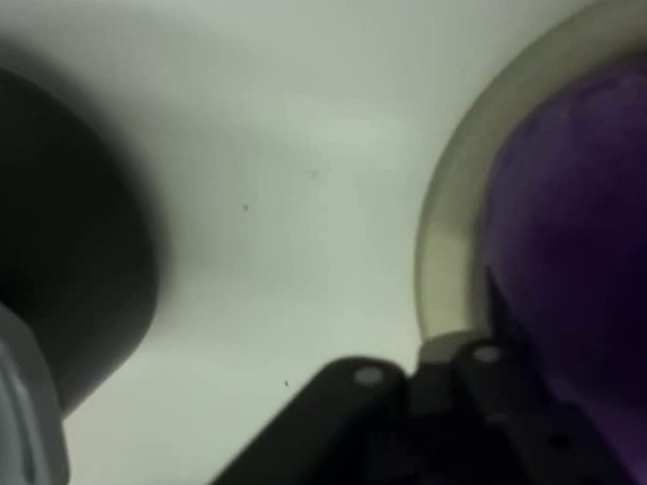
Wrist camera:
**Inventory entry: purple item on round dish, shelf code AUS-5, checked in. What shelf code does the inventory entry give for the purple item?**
The shelf code given for the purple item is AUS-5.

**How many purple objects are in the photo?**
There is one purple object in the photo.

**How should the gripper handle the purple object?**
It should close around it gently and lift it slowly, so that it isn't squashed or dropped.

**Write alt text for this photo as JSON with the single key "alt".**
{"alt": "Close-up from a gripper camera of a purple object on a pale round dish, with a dark rounded object on the left and a white surface between them."}

**Say the depth of the egg-shaped purple plushie at (645, 247).**
around 12.4 cm

